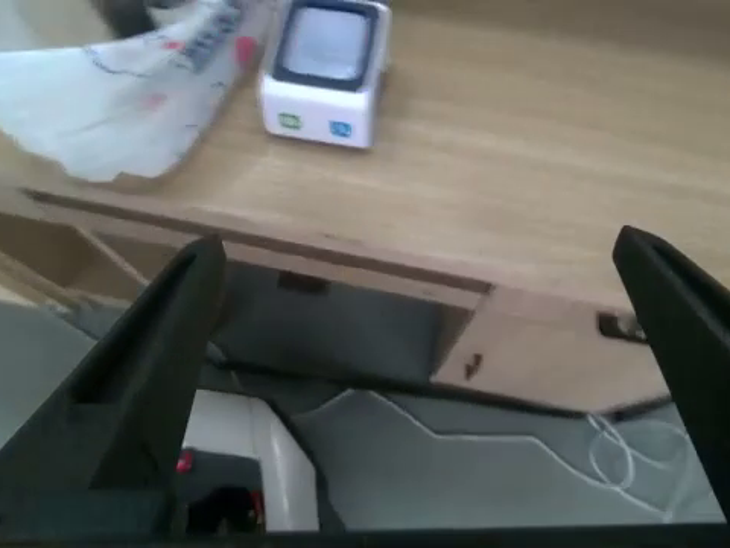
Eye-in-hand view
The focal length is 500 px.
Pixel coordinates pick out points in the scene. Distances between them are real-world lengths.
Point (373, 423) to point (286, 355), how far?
Around 0.223 m, point to point.
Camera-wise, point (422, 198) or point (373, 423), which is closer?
Point (422, 198) is nearer.
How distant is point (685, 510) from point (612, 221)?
Approximately 0.855 m.
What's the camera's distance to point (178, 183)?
Point (178, 183) sits about 0.410 m away.
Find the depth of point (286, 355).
Maybe 1.021 m.
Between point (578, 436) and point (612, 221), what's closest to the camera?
The closer one is point (612, 221).
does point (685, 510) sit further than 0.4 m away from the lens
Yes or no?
Yes.
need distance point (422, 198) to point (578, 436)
About 0.814 m, straight-line.
